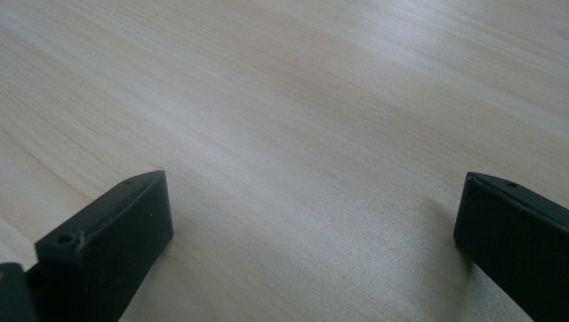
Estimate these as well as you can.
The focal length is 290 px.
Q1. For this image, determine the depth of the spot at pixel <82, 132>.
A1. 11.3 centimeters

Q2. Can you tell how far the spot at pixel <191, 262> is from the camera?
A2. 9.2 centimeters

Q3. Looking at this photo, is the spot at pixel <470, 226> or the spot at pixel <462, 126> farther from where the picture was taken?
A3. the spot at pixel <462, 126>

Q4. How far off is the spot at pixel <470, 226> from the spot at pixel <36, 112>?
A4. 16.0 centimeters

Q5. What is the distance between the camera and the spot at pixel <346, 86>?
A5. 12.4 centimeters

Q6. What depth does the camera see the spot at pixel <106, 106> at?
A6. 11.9 centimeters

